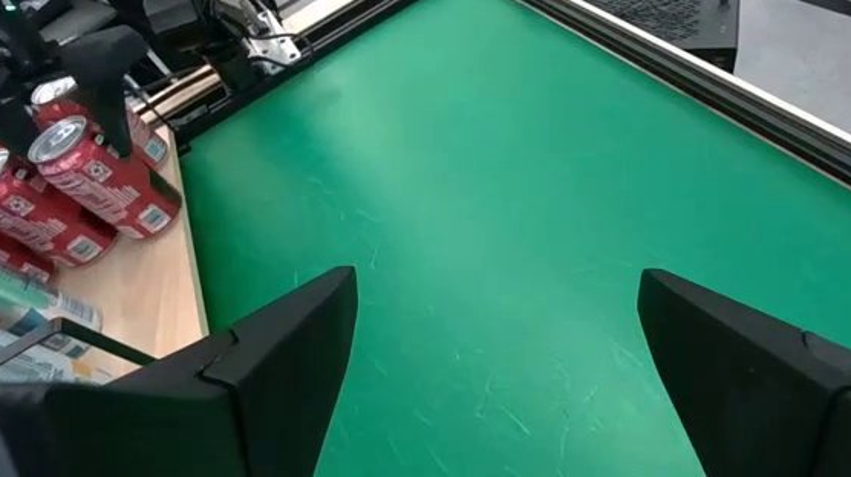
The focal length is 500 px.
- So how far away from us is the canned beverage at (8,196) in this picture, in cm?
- 41.8 cm
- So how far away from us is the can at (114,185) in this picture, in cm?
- 45.3 cm
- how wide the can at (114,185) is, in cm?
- 5.4 cm
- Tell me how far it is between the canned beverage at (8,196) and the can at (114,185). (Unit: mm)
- 76 mm
